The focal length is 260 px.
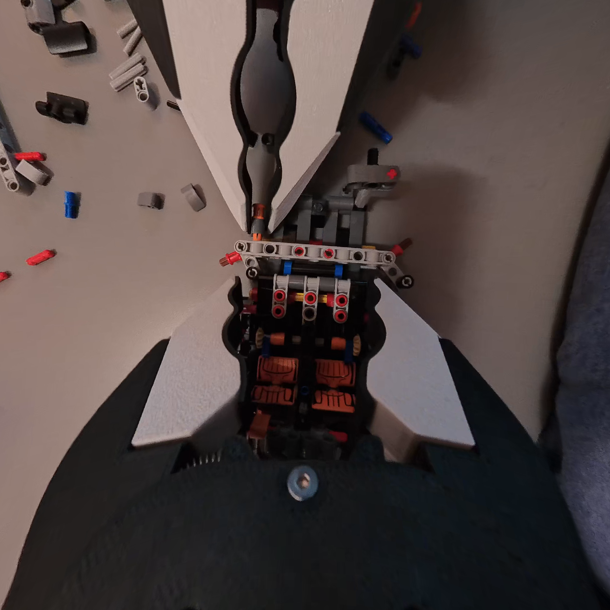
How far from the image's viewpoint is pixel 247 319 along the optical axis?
0.464ft

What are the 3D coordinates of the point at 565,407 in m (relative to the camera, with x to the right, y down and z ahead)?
(0.153, 0.060, 0.150)

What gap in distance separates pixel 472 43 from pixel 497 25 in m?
0.019

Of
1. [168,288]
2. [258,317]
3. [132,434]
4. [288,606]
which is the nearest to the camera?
[288,606]

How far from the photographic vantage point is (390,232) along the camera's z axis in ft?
0.541

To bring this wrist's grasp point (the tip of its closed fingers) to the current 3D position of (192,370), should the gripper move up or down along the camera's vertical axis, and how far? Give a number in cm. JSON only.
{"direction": "down", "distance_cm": 3.5}

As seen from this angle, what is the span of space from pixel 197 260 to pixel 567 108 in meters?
0.255

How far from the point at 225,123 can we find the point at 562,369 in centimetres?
22.3

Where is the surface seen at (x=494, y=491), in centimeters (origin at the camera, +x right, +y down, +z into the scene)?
(3.8, 3.7, 5.1)

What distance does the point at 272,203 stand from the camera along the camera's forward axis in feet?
0.412

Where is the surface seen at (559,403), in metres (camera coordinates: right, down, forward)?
(0.154, 0.060, 0.155)

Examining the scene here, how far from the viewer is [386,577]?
0.039 meters

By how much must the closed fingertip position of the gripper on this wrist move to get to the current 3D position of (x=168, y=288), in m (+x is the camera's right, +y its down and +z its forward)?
(-0.089, 0.005, 0.014)

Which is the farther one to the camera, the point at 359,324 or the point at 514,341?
the point at 514,341

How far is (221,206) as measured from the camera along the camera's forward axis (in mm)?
164

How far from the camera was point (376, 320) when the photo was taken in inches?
3.94

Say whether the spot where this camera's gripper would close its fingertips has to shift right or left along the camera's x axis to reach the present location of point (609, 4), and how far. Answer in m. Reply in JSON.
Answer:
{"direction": "right", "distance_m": 0.190}

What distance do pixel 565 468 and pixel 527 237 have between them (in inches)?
5.39

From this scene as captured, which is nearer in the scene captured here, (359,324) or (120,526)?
(120,526)

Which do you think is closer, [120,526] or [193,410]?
[120,526]

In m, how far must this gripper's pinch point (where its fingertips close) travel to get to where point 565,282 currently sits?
0.169

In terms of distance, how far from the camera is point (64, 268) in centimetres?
16.5

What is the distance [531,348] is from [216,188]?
0.229m

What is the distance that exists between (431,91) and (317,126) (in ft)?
0.380

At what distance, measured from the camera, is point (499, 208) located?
0.164 m

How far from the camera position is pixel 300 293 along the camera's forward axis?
0.457 feet

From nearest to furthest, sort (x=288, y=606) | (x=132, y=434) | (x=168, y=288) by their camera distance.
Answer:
(x=288, y=606)
(x=132, y=434)
(x=168, y=288)
